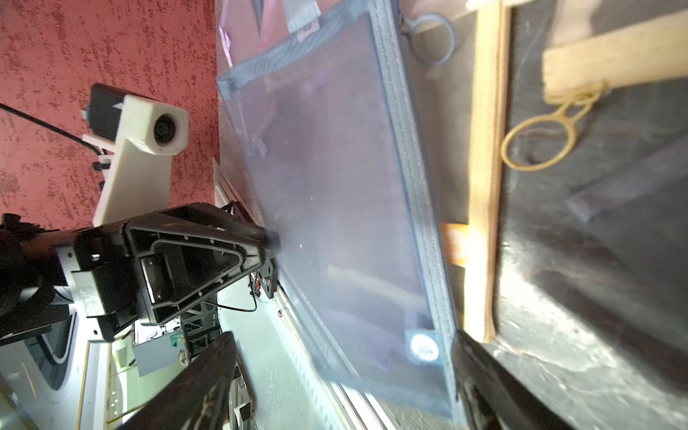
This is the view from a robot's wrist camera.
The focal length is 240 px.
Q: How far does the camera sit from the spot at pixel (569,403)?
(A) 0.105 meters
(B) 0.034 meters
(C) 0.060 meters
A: A
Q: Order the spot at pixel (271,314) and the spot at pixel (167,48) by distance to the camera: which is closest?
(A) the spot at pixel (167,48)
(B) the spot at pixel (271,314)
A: B
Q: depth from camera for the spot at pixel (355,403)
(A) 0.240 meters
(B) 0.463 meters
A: A
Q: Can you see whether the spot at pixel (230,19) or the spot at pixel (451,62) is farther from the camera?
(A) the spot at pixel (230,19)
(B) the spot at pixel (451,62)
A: A
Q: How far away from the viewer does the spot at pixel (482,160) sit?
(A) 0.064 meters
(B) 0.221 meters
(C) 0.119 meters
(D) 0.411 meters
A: C
